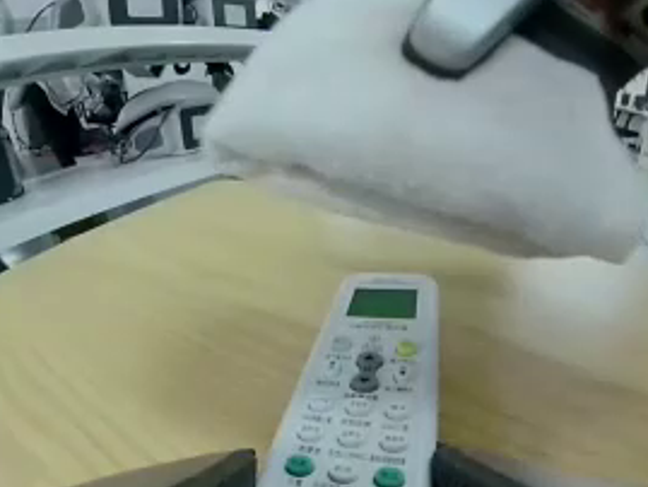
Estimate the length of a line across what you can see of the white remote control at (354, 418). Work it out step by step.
True size: about 4.4 cm
Opposite edges: (286, 413), (437, 425)
Size in the image = sqrt((437 - 286)^2 + (425 - 413)^2) = 151 px
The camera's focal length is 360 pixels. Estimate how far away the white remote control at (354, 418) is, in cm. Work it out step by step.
Distance from the camera = focal length * true size / size in the image = 360 * 4.4 / 151 = 10.5 cm
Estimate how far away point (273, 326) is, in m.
0.186
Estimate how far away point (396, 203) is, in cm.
11.6
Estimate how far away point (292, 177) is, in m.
0.117
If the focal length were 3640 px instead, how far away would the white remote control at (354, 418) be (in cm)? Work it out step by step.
Distance from the camera = focal length * true size / size in the image = 3640 * 4.4 / 151 = 106.1 cm
